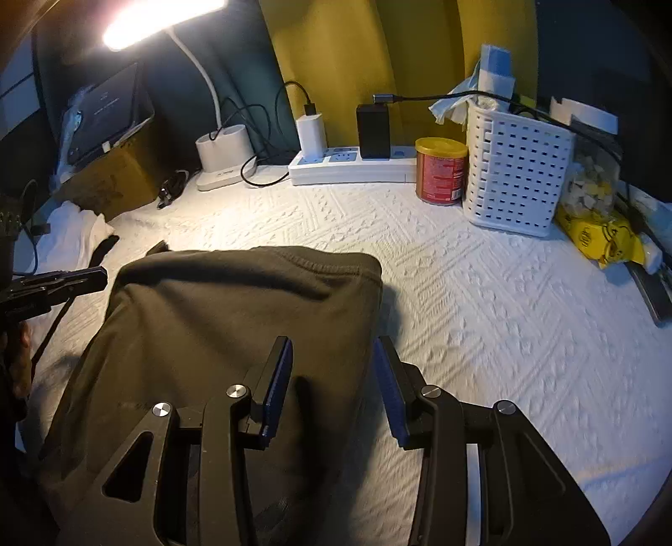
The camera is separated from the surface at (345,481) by 4in.
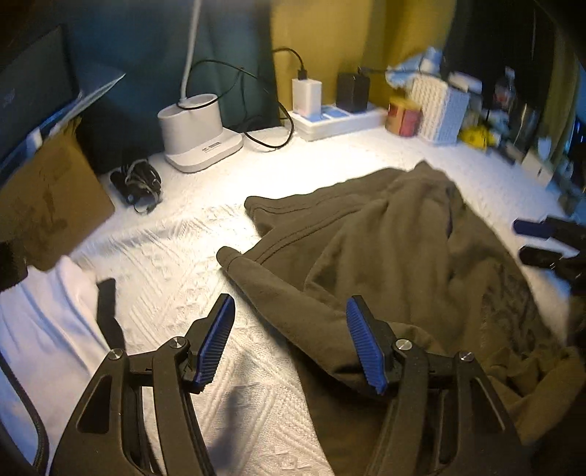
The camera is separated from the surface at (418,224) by 7in.
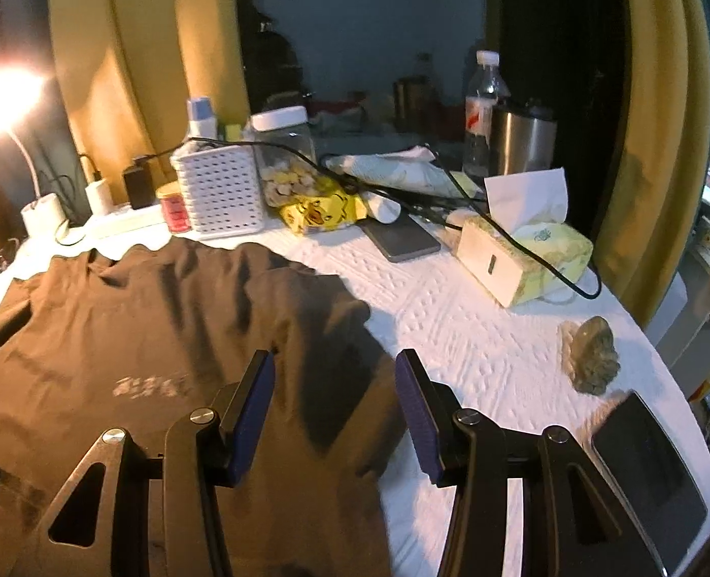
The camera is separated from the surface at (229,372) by 8in.
